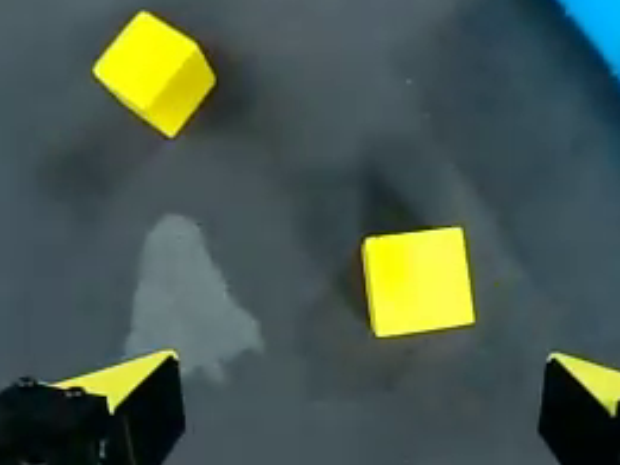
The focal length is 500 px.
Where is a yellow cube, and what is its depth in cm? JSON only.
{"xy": [421, 278], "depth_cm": 14.8}
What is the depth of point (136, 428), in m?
0.086
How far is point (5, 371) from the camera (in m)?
0.158
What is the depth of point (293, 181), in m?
0.184
